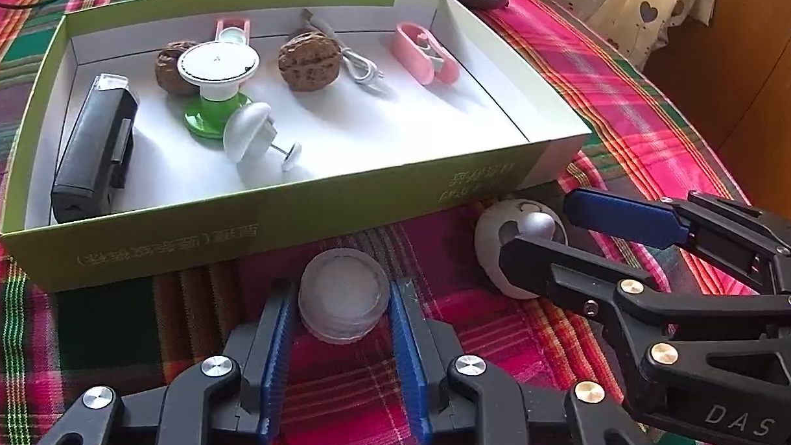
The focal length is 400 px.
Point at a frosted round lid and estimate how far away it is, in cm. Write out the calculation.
Location: (343, 290)
Edge pixels: (343, 248), (343, 343)
Size in the image = 343 - 248 = 95 px
Real size ~ 2.9 cm
Depth = focal length * real size / size in the image = 400 * 2.9 / 95 = 12.2 cm
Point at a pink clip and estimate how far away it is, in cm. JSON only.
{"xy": [423, 56], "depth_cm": 21.2}
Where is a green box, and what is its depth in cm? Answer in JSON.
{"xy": [498, 132], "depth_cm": 20.5}
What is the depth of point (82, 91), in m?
0.173
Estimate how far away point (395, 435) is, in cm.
10.4
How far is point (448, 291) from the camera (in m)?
0.140
